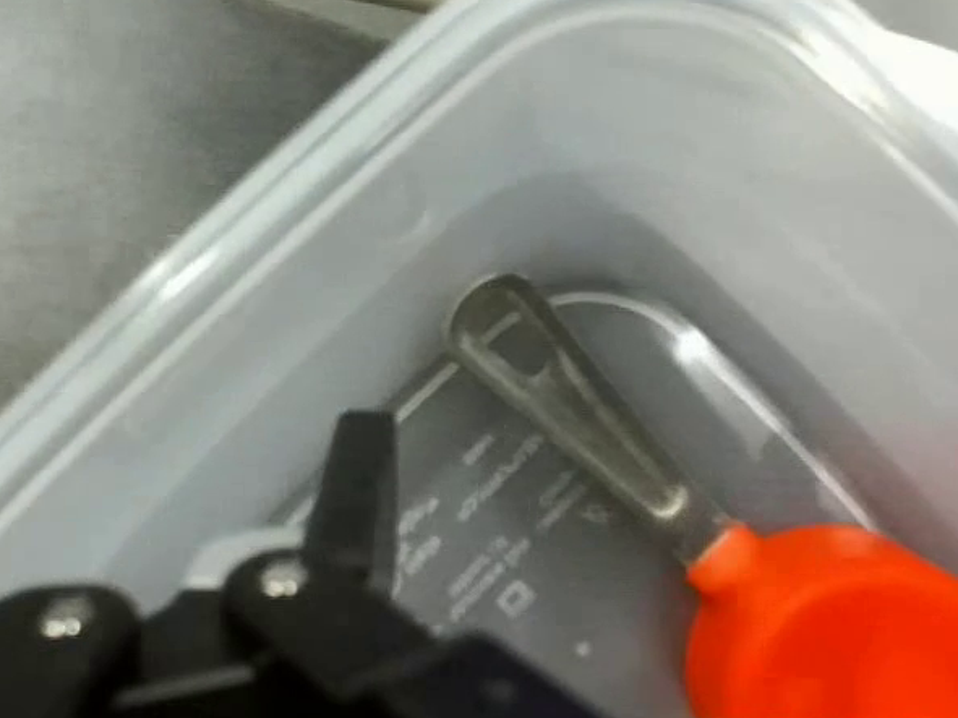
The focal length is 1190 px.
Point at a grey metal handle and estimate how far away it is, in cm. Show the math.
Location: (585, 417)
Edge pixels: (466, 295), (714, 544)
Span in the image = √((714 − 466)² + (544 − 295)²) = 351 px
True span ≈ 6.4 cm
Distance from the camera = focal length × true span / span in the image = 1190 × 6.4 / 351 = 21.7 cm
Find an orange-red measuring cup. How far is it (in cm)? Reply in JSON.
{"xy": [861, 637], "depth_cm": 19.7}
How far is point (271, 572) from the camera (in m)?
0.112
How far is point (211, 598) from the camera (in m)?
0.117
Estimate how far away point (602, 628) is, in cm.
22.4
